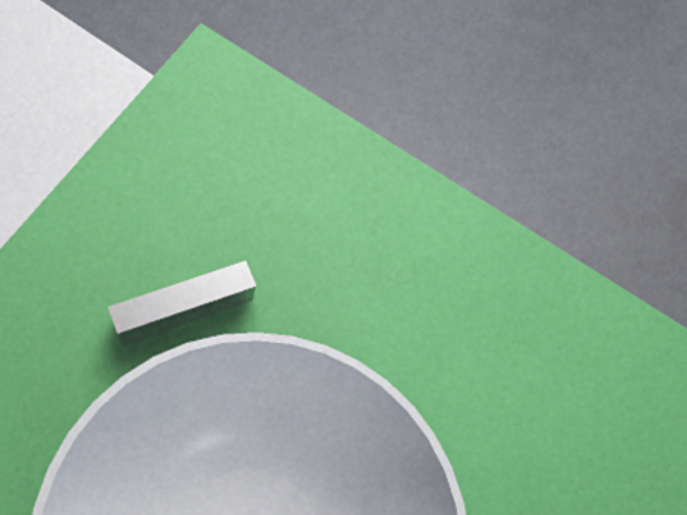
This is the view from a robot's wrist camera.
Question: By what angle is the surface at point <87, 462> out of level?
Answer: 66°

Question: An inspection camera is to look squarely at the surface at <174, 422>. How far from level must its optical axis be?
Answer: 43°

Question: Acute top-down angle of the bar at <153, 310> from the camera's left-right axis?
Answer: 24°

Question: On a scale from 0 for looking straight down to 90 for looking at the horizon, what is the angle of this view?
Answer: 26°

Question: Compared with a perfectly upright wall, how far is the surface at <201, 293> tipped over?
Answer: 89°

